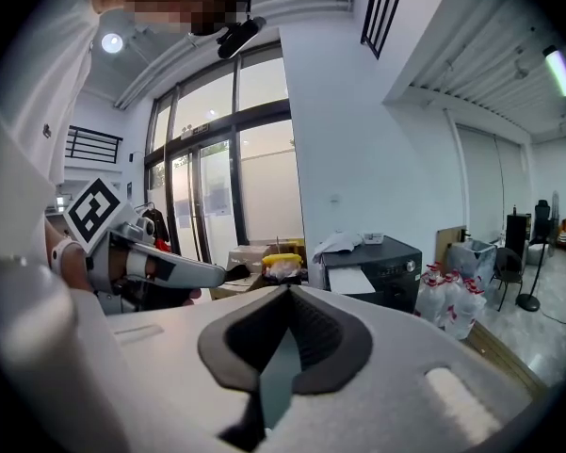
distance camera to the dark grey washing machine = 0.66m
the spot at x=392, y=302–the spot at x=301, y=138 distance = 1.70m
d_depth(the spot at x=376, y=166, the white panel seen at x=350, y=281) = 0.69m
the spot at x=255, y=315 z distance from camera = 0.07m
